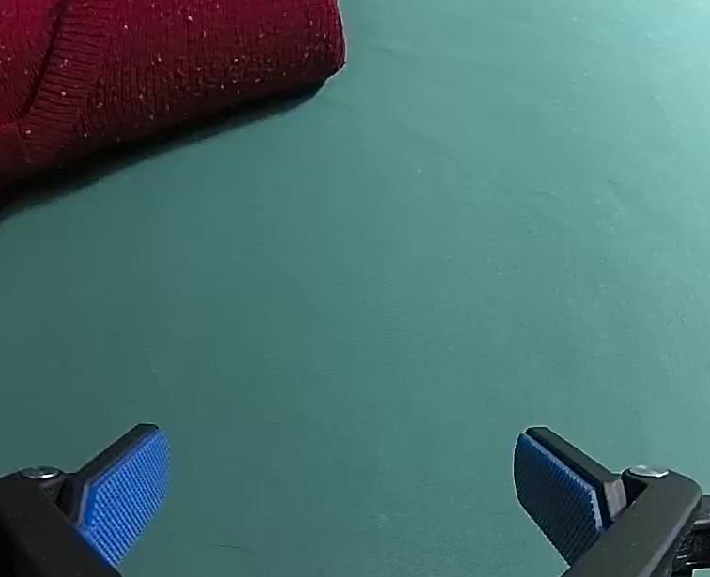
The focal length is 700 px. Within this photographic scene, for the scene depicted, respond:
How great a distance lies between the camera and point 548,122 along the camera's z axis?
0.30m

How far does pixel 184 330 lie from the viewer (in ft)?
0.85

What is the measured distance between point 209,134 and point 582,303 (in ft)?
0.58

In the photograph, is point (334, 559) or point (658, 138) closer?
point (334, 559)

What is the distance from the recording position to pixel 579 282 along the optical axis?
25.5 centimetres

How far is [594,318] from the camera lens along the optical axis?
0.811ft

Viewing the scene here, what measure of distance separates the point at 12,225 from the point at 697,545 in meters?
0.30

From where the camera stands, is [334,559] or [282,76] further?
[282,76]

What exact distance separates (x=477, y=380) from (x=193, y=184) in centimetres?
14.5

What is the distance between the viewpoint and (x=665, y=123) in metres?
0.29

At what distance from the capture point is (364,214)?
27.9 cm

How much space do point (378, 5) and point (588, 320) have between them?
19.9cm

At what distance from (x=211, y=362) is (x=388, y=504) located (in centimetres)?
8.2

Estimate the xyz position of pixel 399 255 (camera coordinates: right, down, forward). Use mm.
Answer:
(17, -13, 268)

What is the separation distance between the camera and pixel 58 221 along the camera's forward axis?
0.955ft

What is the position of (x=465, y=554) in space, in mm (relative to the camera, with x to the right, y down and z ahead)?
(35, 84, 210)

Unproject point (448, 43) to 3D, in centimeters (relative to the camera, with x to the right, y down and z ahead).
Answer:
(4.6, -11.9, 32.6)

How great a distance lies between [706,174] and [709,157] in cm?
1.1

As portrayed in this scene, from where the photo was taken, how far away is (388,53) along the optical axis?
1.062ft

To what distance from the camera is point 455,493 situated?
0.22 metres
